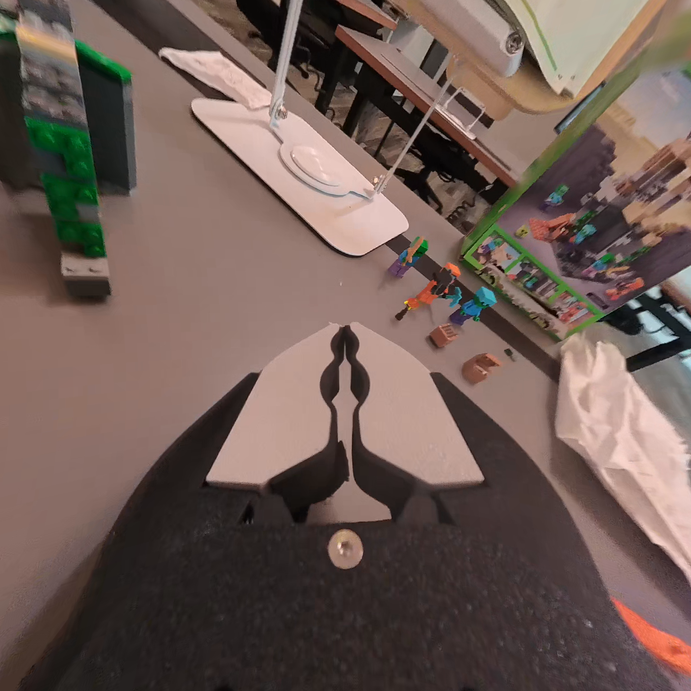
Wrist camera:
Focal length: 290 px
depth of the green picture box @ [583, 231]
Give it in cm. Number only. 33.1
What's the camera depth reading for the spot at [681, 496], in cm? Number only. 27.6
At what distance from the camera does the crumpled white paper bag @ [613, 430] appear, in cm? Number only. 26.2
depth of the spot at [476, 81]
Give it in cm. Number only. 123.7
Judging from the image, how far is the crumpled white paper bag @ [613, 430] from the spot at [74, 23], in cm? Number only. 61.3
